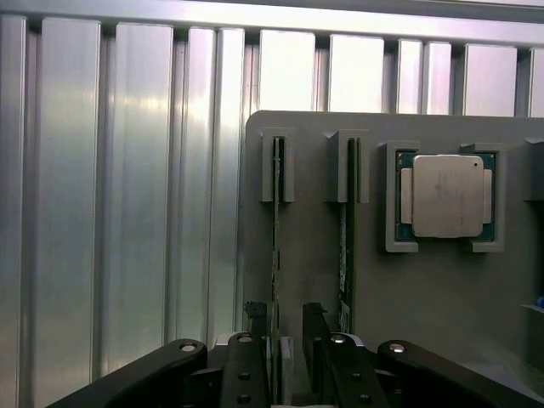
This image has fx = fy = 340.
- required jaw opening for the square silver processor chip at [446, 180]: 3.8 centimetres.
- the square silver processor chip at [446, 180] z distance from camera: 17.1 centimetres.
